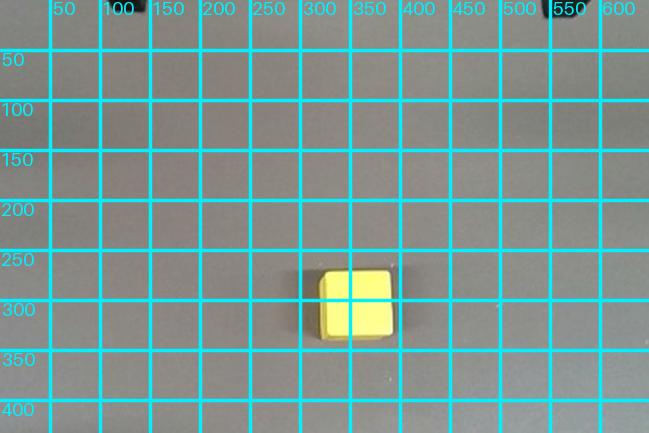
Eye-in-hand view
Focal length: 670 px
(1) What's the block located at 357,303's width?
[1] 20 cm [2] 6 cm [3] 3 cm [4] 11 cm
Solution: [2]
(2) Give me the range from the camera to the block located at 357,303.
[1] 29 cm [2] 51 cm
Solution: [2]
